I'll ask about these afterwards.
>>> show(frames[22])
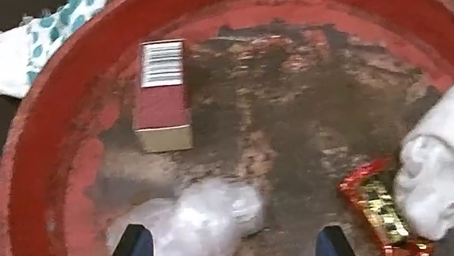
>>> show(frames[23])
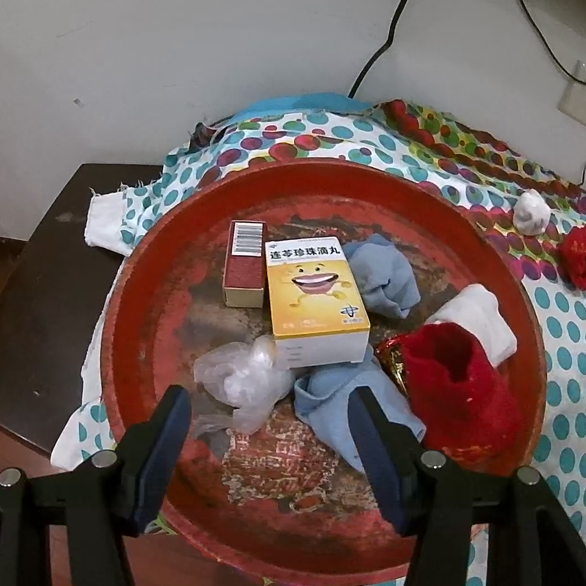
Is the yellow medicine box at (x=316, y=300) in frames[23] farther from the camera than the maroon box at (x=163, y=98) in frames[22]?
No
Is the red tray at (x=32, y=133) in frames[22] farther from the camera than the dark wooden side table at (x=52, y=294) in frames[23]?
No
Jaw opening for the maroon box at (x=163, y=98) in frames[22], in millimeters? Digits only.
30
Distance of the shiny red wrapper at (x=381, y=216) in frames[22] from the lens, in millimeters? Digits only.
193
